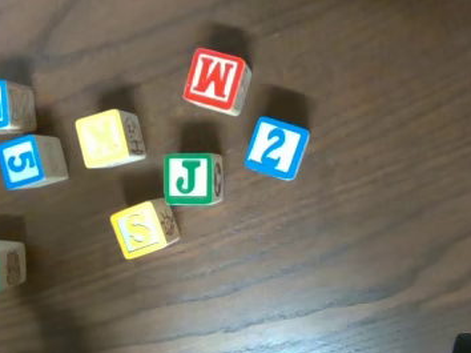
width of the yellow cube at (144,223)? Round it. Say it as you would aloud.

Four centimetres

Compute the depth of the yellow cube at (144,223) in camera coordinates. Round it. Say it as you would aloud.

Twenty-seven centimetres

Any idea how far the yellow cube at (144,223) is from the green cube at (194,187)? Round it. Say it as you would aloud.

Four centimetres

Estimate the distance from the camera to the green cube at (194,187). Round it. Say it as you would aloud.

Twenty-six centimetres

